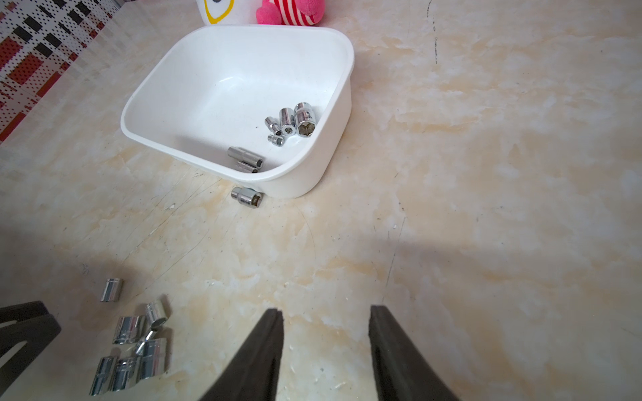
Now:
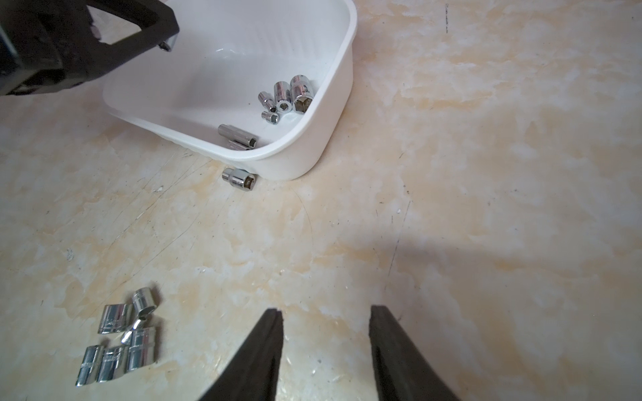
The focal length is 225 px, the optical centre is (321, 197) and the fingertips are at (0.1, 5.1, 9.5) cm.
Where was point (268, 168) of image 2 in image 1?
[274, 187]
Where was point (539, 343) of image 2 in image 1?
[527, 350]
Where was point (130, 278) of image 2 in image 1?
[143, 291]
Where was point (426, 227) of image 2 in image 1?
[420, 241]
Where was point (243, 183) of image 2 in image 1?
[251, 201]
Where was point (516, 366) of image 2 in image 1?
[505, 372]
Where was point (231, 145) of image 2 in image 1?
[240, 166]
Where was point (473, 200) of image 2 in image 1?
[462, 216]
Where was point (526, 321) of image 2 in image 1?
[514, 330]
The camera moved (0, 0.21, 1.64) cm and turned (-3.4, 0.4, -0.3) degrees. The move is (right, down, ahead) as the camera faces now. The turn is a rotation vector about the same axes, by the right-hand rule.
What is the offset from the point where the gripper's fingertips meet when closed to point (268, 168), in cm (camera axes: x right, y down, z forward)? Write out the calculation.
Same point in image 1: (274, 187)
Lens distortion: small
Without the rotation = (274, 187) rotated by (3.4, -0.4, 0.3) degrees = (272, 173)
Shift in y = 173 - 168 = 5 px, too small to triangulate
Estimated depth ≈ 18.5 cm
Right of the camera ≈ -4.4 cm
Down from the camera ≈ -2.2 cm
Offset = (right, down, depth) - fingertips = (-4.4, -2.2, 18.5) - (0.1, 5.1, 9.5) = (-4.5, -7.3, 9.0) cm
Between the fingers? no
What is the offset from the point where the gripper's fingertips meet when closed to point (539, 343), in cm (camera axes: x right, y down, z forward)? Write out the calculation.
Same point in image 1: (527, 350)
Lens distortion: small
Without the rotation = (527, 350) rotated by (3.4, -0.4, 0.3) degrees = (516, 331)
Shift in x = 516 - 539 = -23 px
Pixels from centre = 516 - 321 = 195 px
Depth = (focal length · move right - pixels from centre · move ahead) / shift = (225 · 0 - 195 · 1.64) / (-23) = (0 - 319.8) / (-23) = -319.8 / (-23) = 13.9 cm
Right of the camera ≈ 13.5 cm
Down from the camera ≈ 8.5 cm
Offset = (right, down, depth) - fingertips = (13.5, 8.5, 13.9) - (0.1, 5.1, 9.5) = (13.4, 3.4, 4.4) cm
Between the fingers? no
